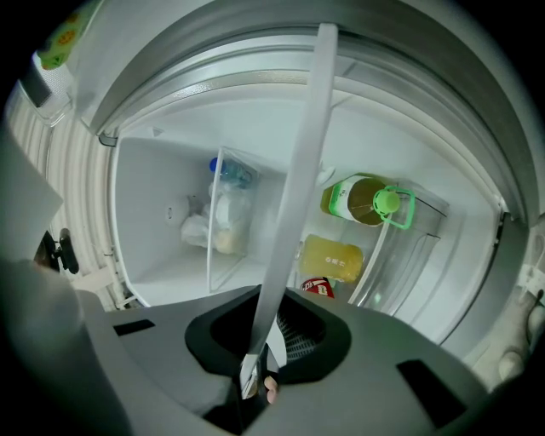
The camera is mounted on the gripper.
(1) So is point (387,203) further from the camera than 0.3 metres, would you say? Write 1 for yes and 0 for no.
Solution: 0
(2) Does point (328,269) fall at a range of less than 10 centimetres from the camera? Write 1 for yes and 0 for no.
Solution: 0
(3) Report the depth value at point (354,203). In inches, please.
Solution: 8.1 inches.
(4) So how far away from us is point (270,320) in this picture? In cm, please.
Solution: 7.1 centimetres.
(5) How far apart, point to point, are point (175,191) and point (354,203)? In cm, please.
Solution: 50.6 centimetres.
